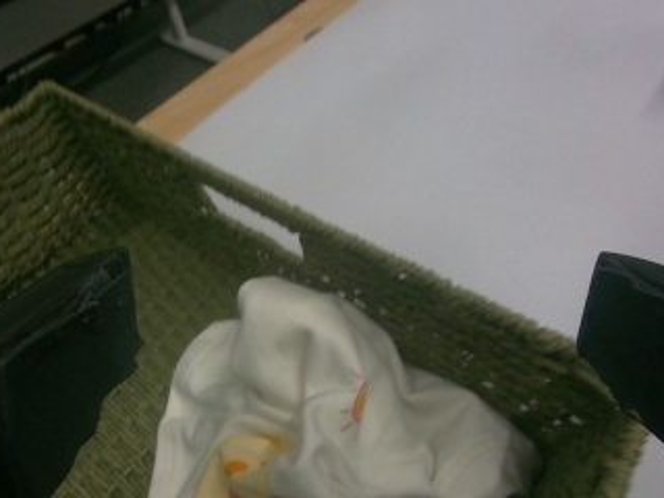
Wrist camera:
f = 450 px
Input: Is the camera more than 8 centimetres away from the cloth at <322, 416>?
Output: Yes
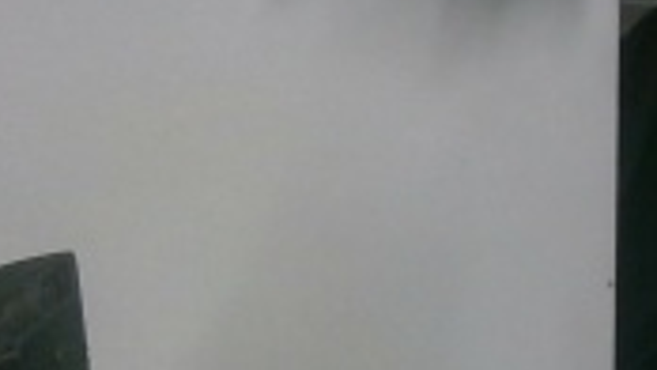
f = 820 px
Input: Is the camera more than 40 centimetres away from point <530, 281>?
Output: No
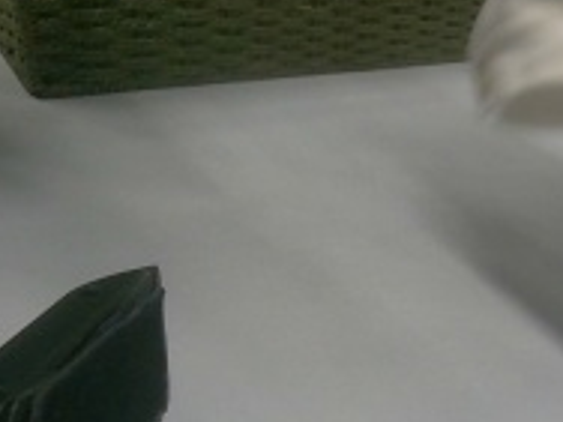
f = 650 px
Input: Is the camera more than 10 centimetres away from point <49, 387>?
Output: No
